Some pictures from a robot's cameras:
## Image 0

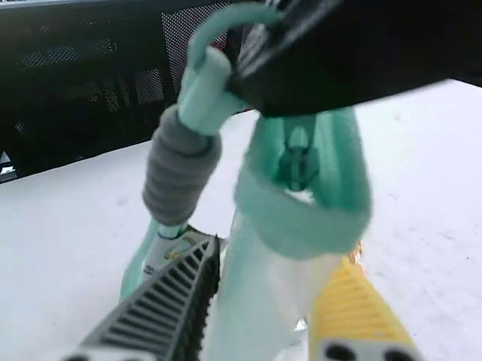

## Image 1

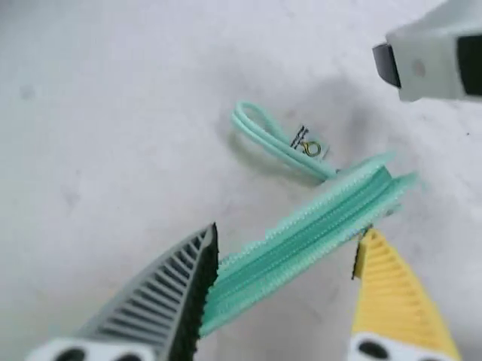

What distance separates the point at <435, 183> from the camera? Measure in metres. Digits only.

0.259

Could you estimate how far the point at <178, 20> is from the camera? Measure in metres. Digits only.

0.314

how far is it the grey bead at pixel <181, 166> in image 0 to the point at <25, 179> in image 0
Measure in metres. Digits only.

0.430

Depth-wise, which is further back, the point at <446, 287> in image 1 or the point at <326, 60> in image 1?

point at <326, 60> in image 1

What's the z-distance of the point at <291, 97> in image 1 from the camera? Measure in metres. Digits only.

0.286

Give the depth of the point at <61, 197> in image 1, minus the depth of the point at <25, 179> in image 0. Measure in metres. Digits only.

-0.166

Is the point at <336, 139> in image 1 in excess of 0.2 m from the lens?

yes

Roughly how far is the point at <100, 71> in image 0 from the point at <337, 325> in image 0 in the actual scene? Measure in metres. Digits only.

0.544

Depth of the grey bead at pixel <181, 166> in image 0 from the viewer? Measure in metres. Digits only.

0.096

